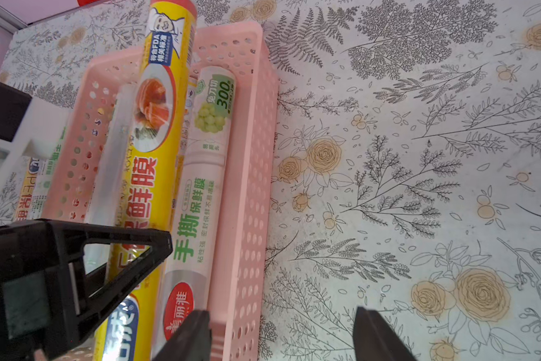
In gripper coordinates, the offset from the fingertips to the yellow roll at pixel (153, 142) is 107 mm to the left, 3 mm up and 156 mm forward.
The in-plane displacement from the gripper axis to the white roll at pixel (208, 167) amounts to 80 mm to the left and 47 mm down.
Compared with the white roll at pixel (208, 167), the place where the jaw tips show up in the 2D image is lower.
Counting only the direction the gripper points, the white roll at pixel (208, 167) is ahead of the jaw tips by 216 mm.
